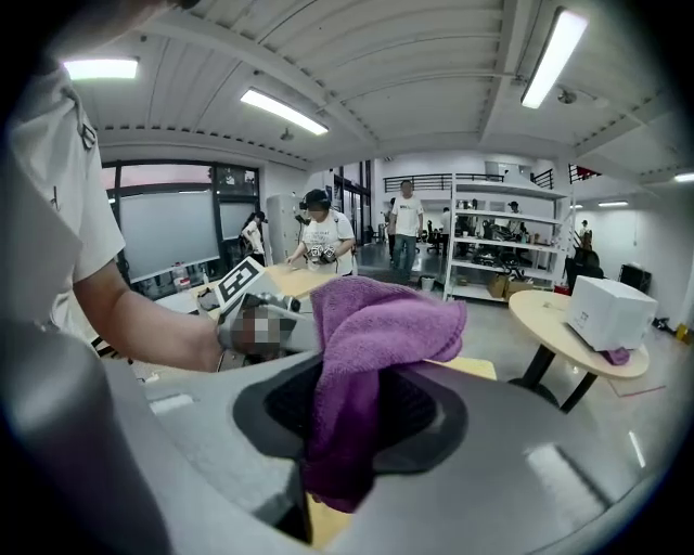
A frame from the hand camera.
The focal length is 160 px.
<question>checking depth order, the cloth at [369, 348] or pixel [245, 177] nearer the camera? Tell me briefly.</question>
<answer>Closer: the cloth at [369, 348]</answer>
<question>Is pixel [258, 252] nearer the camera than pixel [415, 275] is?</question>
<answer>yes</answer>
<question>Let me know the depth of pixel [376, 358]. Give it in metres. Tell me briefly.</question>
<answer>Its depth is about 0.07 metres.</answer>
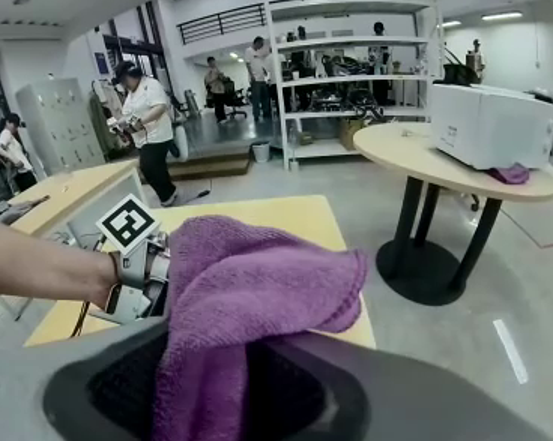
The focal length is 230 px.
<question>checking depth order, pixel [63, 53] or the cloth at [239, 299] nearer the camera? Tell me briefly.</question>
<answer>Closer: the cloth at [239, 299]</answer>
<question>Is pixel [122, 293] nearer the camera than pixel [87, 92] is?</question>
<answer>yes</answer>
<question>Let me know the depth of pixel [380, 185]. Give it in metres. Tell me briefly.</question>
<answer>Its depth is about 2.30 metres.</answer>
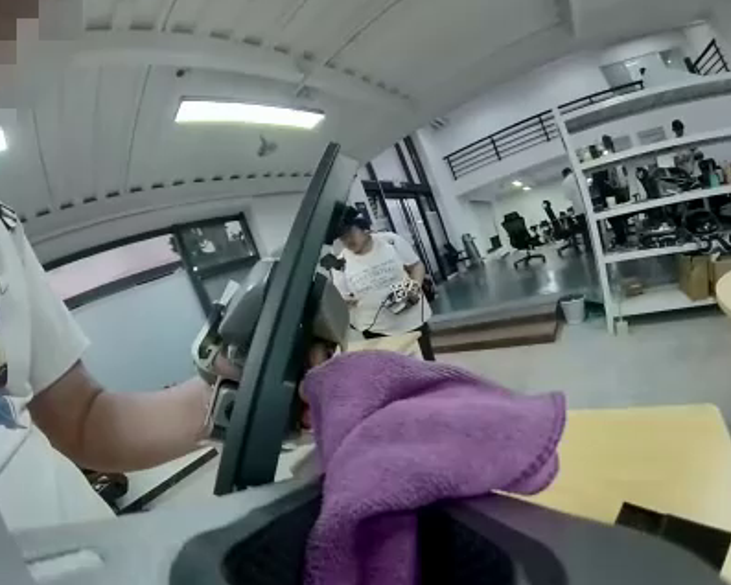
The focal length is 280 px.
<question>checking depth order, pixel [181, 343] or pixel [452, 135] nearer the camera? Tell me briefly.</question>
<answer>Closer: pixel [181, 343]</answer>
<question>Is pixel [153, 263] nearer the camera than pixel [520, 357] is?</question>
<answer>no</answer>
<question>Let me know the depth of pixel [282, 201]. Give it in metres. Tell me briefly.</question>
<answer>Its depth is about 3.80 metres.</answer>
